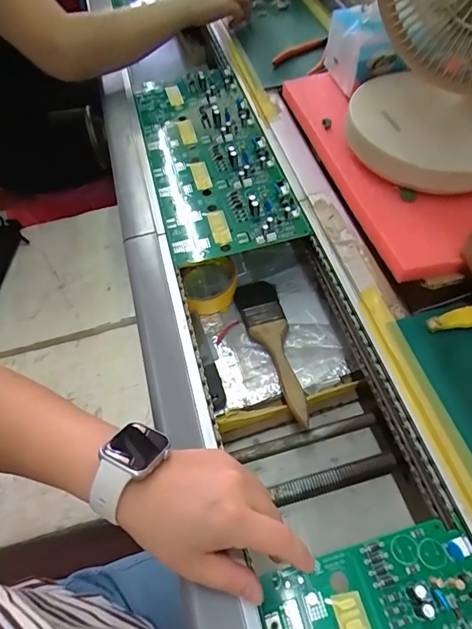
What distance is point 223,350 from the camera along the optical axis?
505 mm

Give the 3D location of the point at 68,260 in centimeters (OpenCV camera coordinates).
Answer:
(-30.5, -9.8, 77.6)

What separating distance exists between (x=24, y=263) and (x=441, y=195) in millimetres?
676

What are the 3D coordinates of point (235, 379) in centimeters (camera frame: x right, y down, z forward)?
(-0.1, 7.3, 48.2)

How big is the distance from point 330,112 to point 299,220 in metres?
0.145

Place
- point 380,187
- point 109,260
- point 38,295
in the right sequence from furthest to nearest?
point 109,260, point 38,295, point 380,187

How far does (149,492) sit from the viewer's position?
272 mm

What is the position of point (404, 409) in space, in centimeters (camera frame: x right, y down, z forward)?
(14.7, 8.3, 37.2)

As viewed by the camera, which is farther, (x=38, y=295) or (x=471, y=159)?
(x=38, y=295)

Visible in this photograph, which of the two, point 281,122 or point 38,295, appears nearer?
point 281,122

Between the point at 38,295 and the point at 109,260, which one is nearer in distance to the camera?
the point at 38,295

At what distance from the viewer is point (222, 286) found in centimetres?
54.4

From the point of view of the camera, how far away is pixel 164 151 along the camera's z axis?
1.866 feet

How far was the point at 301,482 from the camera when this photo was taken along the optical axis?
0.405 metres

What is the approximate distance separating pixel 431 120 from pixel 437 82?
4.5cm

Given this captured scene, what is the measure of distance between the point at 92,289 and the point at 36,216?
0.280 metres

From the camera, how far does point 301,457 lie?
45.4 cm

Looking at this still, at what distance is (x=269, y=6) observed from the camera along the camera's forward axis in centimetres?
78.9

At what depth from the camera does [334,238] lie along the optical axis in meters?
0.468

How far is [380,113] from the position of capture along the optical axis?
458 mm

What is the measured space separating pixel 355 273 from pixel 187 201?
222mm

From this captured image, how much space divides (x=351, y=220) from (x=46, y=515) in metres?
0.525

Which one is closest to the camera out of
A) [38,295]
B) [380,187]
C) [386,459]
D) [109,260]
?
[386,459]
